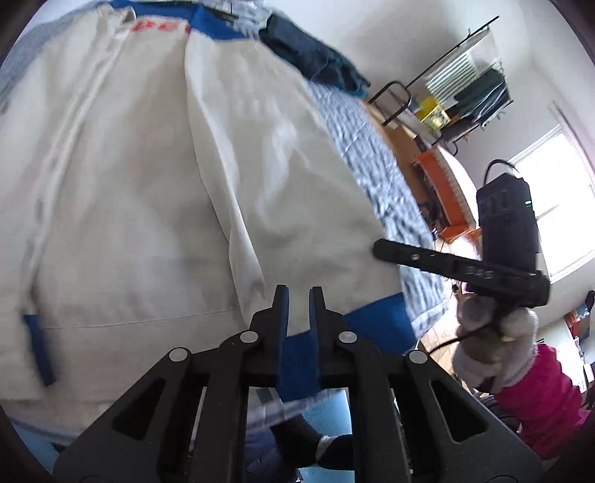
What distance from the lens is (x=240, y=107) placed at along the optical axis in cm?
26.5

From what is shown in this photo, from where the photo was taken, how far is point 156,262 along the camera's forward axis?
0.483 feet

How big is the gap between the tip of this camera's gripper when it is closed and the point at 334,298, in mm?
73

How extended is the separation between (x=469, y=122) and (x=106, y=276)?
2.718 m

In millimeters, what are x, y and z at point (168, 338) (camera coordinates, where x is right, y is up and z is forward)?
(-90, -72, 130)

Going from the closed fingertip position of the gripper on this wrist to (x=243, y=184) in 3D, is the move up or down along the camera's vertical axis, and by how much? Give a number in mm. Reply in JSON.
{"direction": "up", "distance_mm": 86}

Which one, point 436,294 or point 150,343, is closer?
point 150,343

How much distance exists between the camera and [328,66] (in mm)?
452

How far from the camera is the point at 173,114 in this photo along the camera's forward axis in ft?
0.680

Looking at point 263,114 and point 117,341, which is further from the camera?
point 263,114

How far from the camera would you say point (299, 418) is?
0.376 metres

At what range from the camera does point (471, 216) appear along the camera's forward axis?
1158 millimetres

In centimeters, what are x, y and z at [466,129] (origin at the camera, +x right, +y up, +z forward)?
(181.4, 113.8, 174.0)

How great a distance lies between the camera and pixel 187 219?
0.580 ft

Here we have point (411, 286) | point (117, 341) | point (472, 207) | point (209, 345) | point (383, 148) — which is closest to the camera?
point (117, 341)

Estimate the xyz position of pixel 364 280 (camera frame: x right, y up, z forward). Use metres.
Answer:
(0.063, -0.041, 0.203)

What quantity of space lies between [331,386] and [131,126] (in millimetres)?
270

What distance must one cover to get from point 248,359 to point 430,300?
386 millimetres

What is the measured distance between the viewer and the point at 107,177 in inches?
5.65

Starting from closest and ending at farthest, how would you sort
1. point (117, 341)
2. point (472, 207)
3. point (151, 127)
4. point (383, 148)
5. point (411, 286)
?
1. point (117, 341)
2. point (151, 127)
3. point (411, 286)
4. point (383, 148)
5. point (472, 207)

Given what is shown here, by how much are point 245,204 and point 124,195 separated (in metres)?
0.114

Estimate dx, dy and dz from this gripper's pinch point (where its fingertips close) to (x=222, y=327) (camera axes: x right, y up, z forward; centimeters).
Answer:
(-5.7, -3.5, 2.7)

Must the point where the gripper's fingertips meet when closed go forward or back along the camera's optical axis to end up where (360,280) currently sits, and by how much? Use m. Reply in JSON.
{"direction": "forward", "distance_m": 0.072}

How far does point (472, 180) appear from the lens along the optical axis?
2136 millimetres

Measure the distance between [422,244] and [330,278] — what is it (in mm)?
311

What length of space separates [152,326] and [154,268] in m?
0.044

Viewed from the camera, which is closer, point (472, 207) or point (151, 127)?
point (151, 127)
